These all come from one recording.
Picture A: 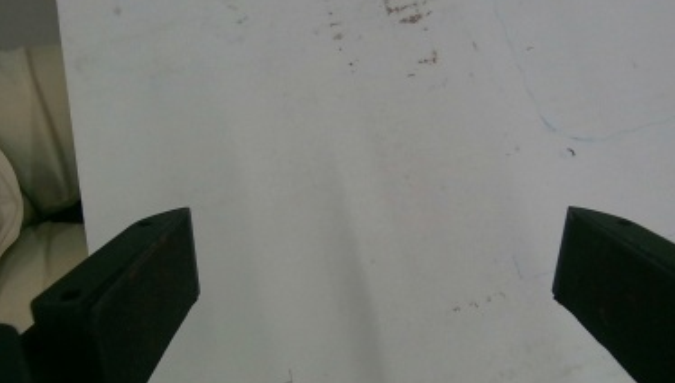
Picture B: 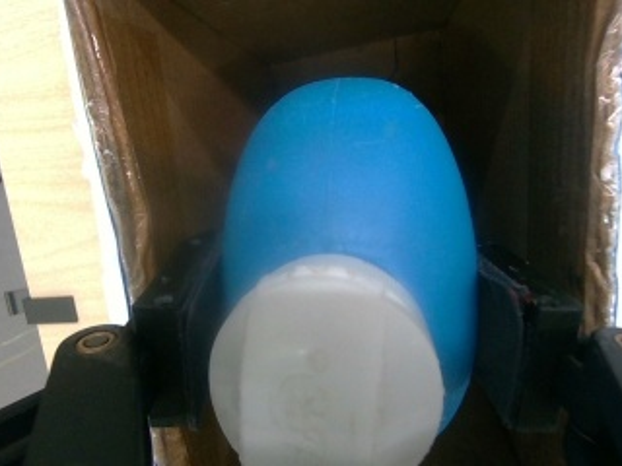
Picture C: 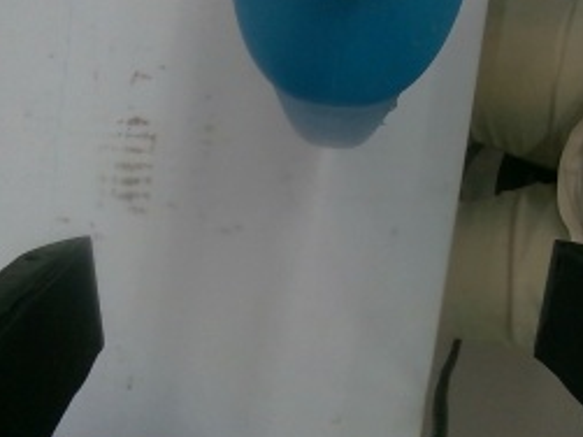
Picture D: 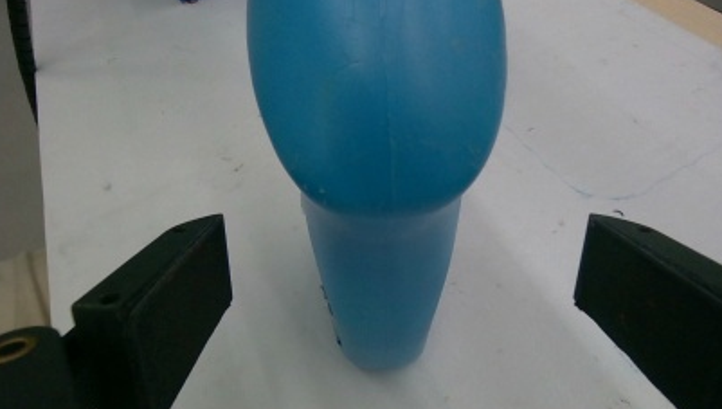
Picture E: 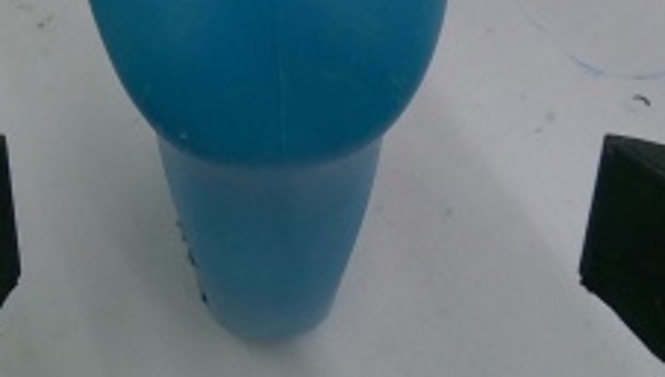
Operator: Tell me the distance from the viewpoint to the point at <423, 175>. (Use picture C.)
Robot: 364 mm
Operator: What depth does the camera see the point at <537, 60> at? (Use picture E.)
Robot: 254 mm
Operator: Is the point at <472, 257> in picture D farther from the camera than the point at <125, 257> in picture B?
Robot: Yes
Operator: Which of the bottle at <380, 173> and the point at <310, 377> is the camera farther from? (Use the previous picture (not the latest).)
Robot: The point at <310, 377>
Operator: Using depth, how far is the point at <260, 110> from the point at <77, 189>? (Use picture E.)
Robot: 166 mm
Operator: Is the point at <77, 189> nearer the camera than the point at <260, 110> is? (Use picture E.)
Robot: No
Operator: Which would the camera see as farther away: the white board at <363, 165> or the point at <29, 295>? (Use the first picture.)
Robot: The point at <29, 295>
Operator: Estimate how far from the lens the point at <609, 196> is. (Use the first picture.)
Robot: 247 mm
